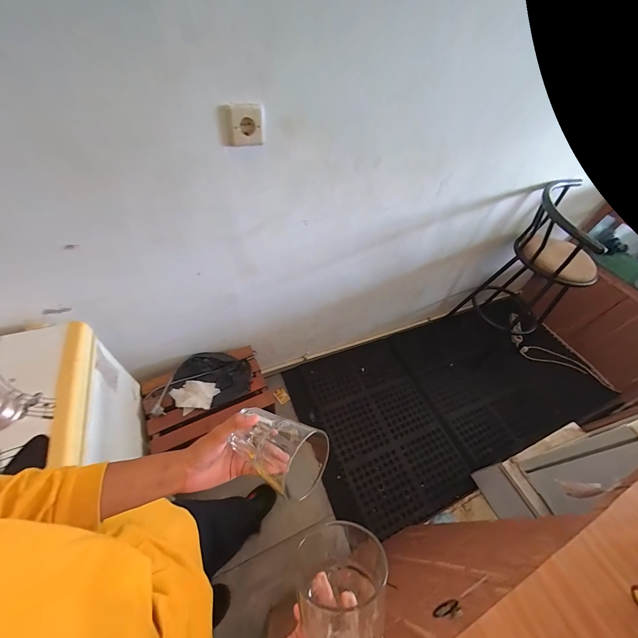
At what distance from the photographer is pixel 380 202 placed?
3.145 ft

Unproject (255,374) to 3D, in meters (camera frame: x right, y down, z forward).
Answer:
(-0.272, 0.239, 1.186)

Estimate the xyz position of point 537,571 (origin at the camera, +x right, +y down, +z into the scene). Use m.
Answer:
(0.323, 0.374, 0.410)

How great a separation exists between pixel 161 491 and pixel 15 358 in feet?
2.37

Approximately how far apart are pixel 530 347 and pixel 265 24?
2251 mm

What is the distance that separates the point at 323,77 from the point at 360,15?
0.10 meters

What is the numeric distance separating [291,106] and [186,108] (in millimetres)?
234

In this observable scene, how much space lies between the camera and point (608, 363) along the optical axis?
1.79 m

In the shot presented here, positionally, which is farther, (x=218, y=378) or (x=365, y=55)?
(x=218, y=378)

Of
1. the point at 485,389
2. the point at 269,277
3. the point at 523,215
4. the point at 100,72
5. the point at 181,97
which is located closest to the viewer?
the point at 100,72

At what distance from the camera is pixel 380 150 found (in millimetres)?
805

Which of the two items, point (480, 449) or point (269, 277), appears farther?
point (480, 449)

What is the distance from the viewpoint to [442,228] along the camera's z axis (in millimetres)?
1180

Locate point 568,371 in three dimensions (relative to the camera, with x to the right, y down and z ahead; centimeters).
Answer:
(166.1, 35.1, 184.1)

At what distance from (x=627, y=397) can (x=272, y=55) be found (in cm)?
246.5

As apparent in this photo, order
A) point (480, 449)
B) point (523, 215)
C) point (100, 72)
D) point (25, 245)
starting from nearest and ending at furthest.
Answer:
point (100, 72) → point (25, 245) → point (523, 215) → point (480, 449)

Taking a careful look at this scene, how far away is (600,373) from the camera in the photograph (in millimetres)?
1838

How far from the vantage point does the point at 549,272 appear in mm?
1322

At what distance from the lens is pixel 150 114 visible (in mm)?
622

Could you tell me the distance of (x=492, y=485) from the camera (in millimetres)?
1278

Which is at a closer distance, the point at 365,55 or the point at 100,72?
the point at 100,72

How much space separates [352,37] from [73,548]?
828 mm

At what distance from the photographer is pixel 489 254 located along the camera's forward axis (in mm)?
1501
